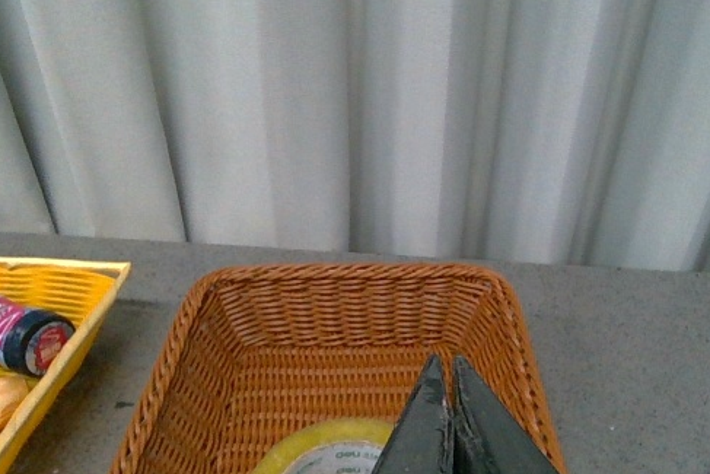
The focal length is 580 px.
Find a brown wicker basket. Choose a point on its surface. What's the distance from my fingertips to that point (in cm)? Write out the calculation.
Where the fingertips would meet: at (429, 369), depth ≈ 10.0 cm
Brown wicker basket: at (277, 349), depth ≈ 45.9 cm
Forward = object depth - fingertip depth = 45.9 - 10.0 = 35.9 cm
Right of the fingertips ≈ -9.2 cm
Down from the fingertips ≈ 6.5 cm
Straight-line distance = √(forward² + right² + down²) = √(35.9² + (-9.2)² + 6.5²) = 37.6 cm
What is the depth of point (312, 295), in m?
0.459
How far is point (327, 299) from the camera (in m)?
0.460
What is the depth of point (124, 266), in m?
0.464
